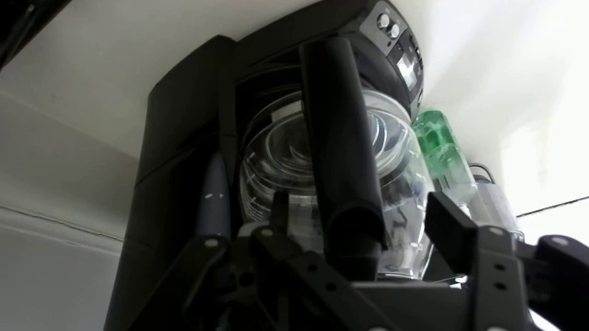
For this image, determine the depth of the spot at (446,87). (in cm) A rough figure will do.
35

Depth of the spot at (103,179) from the viewer? (in cm) A rough figure will do.
37

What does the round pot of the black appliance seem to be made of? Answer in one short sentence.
It seems to be made of clear glass.

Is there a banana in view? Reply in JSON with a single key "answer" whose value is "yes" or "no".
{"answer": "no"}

Between the green soap bottle at (439,142) and the spot at (551,137), what's closest to the camera?
green soap bottle at (439,142)

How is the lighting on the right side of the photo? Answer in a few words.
Very bright and washed out.

